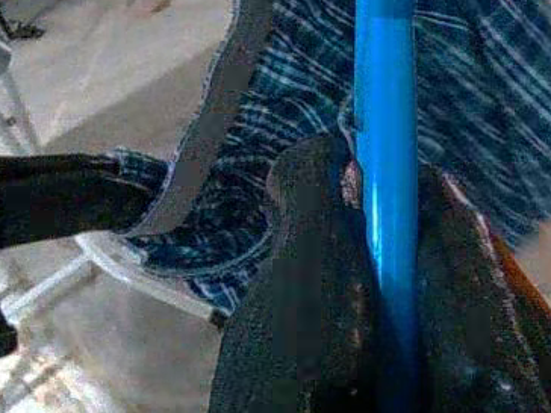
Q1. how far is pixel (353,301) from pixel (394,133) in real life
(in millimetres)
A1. ~24 mm.

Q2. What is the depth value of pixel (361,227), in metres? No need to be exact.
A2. ~0.07 m.

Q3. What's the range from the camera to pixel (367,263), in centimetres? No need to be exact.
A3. ~7 cm.

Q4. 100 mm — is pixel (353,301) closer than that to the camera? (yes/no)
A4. Yes.

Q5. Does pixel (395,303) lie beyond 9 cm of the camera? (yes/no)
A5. No.

